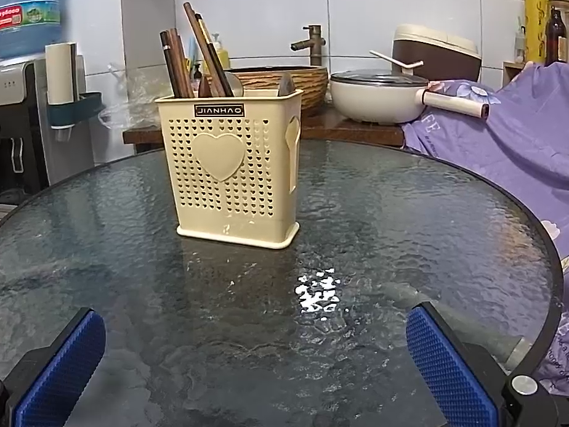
[request] If the robot picked up the purple floral cloth at (563, 122), would it need to carry it left or right to reach the cream perforated utensil holder at (231, 153)?
[reply] left
[request] Tell me whether the purple floral cloth at (563, 122) has to head closer to the camera or farther from the camera to reach the cream perforated utensil holder at (231, 153).
[reply] closer
[request] is the cream perforated utensil holder at (231, 153) narrow enough for a gripper opening of 70 mm?
[reply] no
